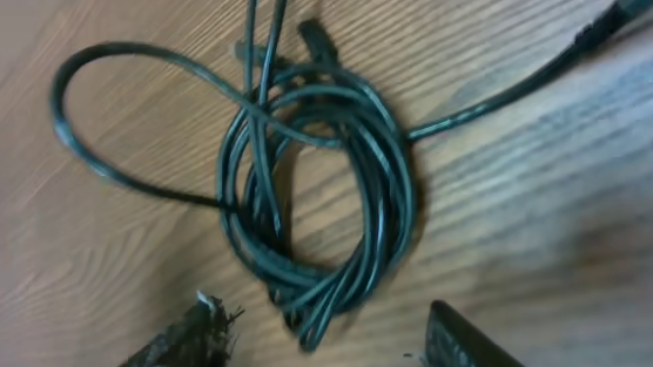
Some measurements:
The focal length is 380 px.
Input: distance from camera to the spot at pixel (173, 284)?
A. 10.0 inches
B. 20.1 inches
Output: A
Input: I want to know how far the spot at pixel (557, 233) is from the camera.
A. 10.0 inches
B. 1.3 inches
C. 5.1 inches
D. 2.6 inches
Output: C
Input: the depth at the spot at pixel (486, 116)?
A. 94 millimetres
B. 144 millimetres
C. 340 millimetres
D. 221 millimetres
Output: B
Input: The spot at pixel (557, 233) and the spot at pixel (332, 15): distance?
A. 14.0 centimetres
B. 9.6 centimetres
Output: A
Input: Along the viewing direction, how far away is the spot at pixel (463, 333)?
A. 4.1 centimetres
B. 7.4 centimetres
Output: B
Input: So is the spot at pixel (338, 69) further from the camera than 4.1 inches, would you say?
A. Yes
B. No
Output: A
